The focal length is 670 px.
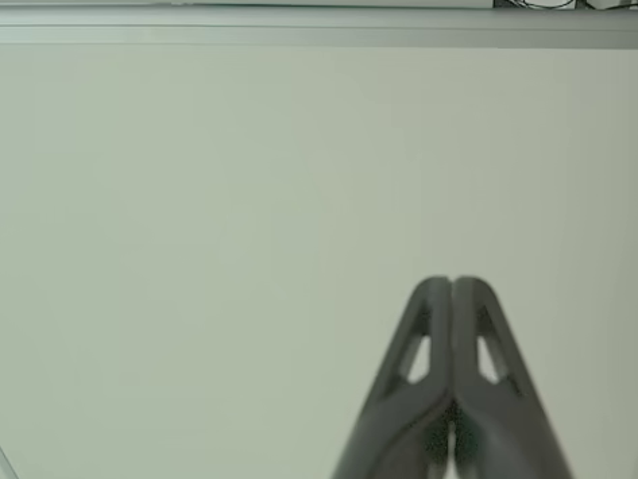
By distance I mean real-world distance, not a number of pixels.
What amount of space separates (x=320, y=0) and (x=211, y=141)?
0.21 metres

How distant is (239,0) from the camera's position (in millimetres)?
688

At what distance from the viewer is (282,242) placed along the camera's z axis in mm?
842

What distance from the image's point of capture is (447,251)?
0.80 meters

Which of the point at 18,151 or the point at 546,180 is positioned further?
the point at 18,151

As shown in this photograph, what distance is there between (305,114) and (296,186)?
3.68 inches

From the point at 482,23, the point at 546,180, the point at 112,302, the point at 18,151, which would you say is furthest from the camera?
the point at 112,302

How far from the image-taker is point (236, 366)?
984 mm

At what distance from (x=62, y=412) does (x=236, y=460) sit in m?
0.27

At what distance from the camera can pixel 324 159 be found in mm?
763

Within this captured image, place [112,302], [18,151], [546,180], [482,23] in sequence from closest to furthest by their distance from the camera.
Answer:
[482,23] → [546,180] → [18,151] → [112,302]

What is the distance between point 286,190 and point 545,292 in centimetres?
34.1

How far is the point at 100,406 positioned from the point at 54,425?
10.1 cm

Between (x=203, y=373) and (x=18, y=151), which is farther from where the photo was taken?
(x=203, y=373)

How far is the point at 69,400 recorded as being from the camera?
108.7 cm

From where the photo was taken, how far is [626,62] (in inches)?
24.61

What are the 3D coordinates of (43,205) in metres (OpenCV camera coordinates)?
(-0.322, -0.040, 0.881)

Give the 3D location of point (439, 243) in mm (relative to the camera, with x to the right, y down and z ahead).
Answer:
(144, 4, 798)

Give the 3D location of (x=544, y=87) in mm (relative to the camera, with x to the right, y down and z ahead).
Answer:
(229, -158, 659)

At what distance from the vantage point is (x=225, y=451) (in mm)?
1100

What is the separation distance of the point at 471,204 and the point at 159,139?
0.35 metres

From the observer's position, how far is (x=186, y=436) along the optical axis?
3.590ft
